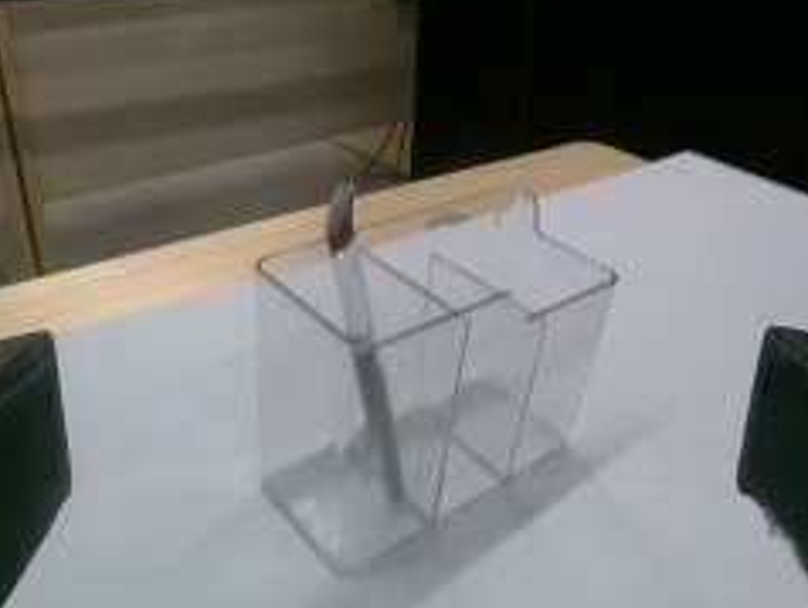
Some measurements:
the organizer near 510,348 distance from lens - 25.0 centimetres.
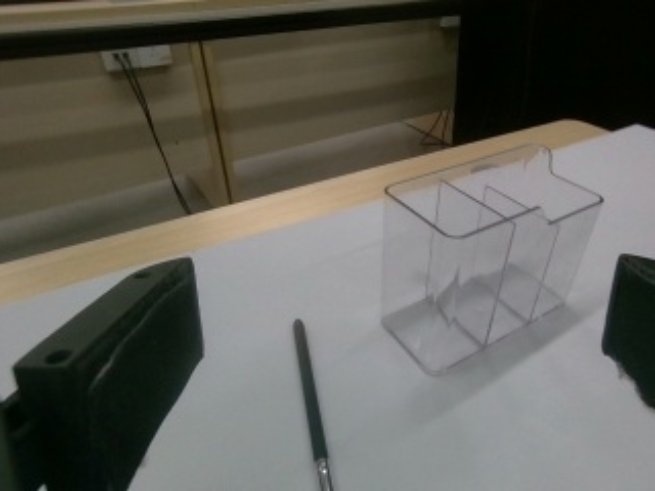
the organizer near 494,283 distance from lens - 24.5 centimetres.
